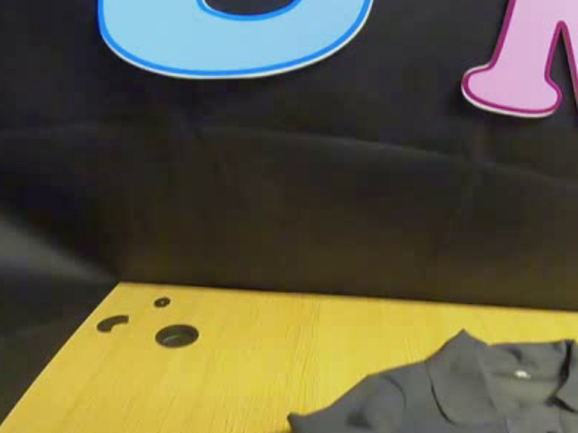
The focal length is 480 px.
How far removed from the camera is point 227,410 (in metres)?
0.434

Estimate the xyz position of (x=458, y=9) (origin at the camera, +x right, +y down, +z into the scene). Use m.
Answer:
(0.161, -0.262, 0.435)

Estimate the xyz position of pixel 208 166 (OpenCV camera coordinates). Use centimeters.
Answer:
(-9.6, -7.1, 55.4)

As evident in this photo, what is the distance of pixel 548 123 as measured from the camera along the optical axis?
1.558ft

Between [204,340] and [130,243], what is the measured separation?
0.193 m

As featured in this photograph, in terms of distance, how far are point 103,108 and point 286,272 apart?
34.7cm

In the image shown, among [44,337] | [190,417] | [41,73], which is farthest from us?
[44,337]

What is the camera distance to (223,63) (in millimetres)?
475

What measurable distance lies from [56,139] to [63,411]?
0.357m

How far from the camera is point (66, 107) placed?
0.508m

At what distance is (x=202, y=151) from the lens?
0.542m

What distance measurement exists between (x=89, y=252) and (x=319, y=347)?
37.1cm

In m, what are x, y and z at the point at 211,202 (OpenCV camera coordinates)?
(-0.097, -0.022, 0.586)

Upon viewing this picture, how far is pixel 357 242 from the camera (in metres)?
0.601

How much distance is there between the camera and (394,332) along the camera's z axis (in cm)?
57.7

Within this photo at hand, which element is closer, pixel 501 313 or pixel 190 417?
pixel 190 417

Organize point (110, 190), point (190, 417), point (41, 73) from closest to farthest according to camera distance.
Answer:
1. point (190, 417)
2. point (41, 73)
3. point (110, 190)

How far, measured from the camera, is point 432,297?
0.641 m

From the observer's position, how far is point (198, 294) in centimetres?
67.4

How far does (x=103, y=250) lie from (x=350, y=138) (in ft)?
1.274

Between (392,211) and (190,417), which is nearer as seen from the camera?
(190,417)

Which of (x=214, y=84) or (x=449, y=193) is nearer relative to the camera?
(x=214, y=84)

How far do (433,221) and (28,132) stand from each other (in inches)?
20.89
